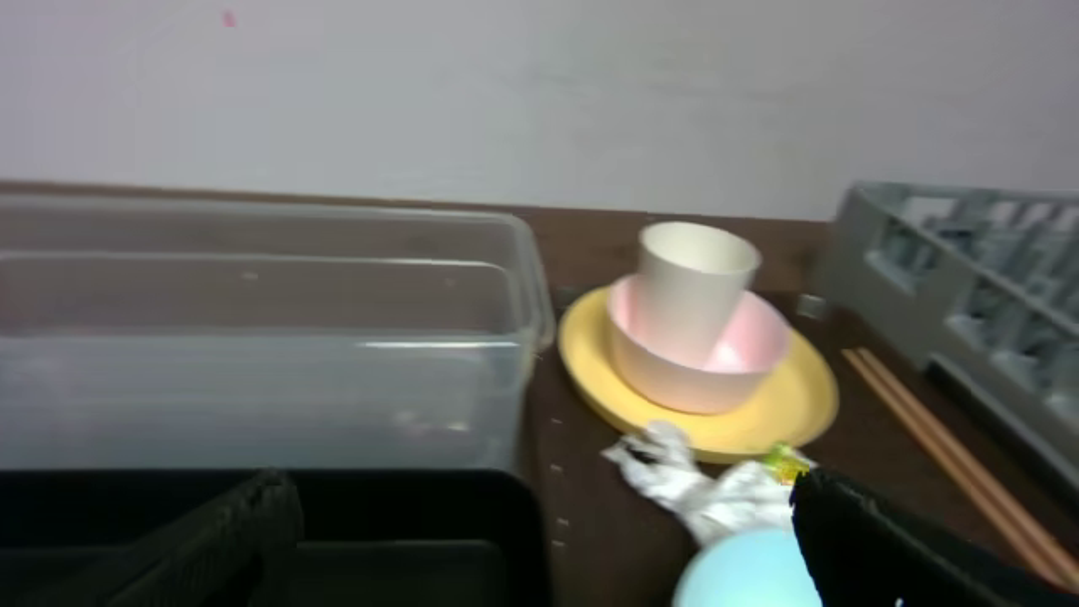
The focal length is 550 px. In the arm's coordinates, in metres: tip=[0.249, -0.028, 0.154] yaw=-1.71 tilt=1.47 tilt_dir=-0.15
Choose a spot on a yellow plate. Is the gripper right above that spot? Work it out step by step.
Yellow plate: pixel (788, 412)
Spot straight below the gripper: below the image
Error right in the image ≈ 0.176 m
Error up in the image ≈ 0.198 m
Image right, in the arm's axes = (cos(yaw), sin(yaw)) = (cos(-1.71), sin(-1.71)) = (-0.139, -0.990)
Image up, in the arm's axes = (-sin(yaw), cos(yaw)) = (0.990, -0.139)
Move = error right × image right + error up × image up = 0.176 × (-0.139, -0.990) + 0.198 × (0.990, -0.139) = (0.172, -0.202) m
New position = tip + move = (0.249, -0.028) + (0.172, -0.202) = (0.421, -0.230) m
Distance to move = √(0.172² + (-0.202)²) = 0.265 m
Lined up (within 0.02 m)? 0.265 ≥ 0.02, so no
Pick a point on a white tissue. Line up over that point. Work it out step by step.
White tissue: pixel (739, 503)
Spot straight below the gripper: below the image
Error right in the image ≈ 0.108 m
Error up in the image ≈ 0.106 m
Image right, in the arm's axes = (cos(yaw), sin(yaw)) = (cos(-1.71), sin(-1.71)) = (-0.139, -0.990)
Image up, in the arm's axes = (-sin(yaw), cos(yaw)) = (0.990, -0.139)
Move = error right × image right + error up × image up = 0.108 × (-0.139, -0.990) + 0.106 × (0.990, -0.139) = (0.090, -0.122) m
New position = tip + move = (0.249, -0.028) + (0.090, -0.122) = (0.339, -0.150) m
Distance to move = √(0.090² + (-0.122)²) = 0.152 m
Lined up already (within 0.02 m)? 0.152 ≥ 0.02, so no
